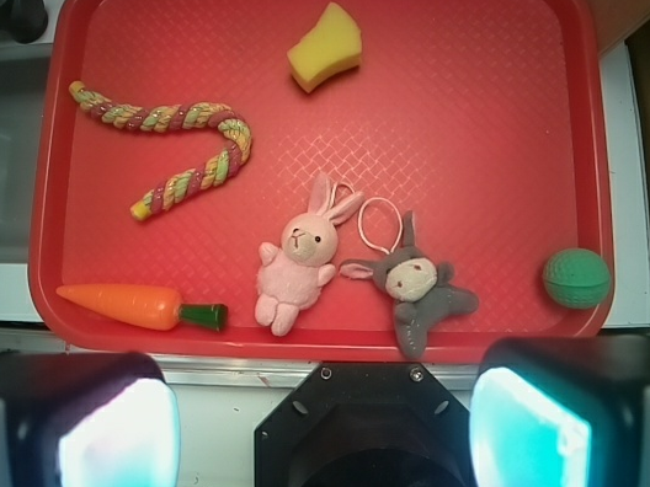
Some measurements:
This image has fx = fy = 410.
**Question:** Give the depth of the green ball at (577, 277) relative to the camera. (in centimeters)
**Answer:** 25.5 cm

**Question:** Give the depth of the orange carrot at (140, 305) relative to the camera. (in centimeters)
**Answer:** 26.5 cm

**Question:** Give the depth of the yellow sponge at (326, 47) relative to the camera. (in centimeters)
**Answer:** 27.1 cm

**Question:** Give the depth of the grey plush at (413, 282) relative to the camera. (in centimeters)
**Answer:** 24.8 cm

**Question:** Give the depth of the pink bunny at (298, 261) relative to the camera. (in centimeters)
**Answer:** 25.7 cm

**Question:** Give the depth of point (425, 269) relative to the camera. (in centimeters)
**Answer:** 25.0 cm

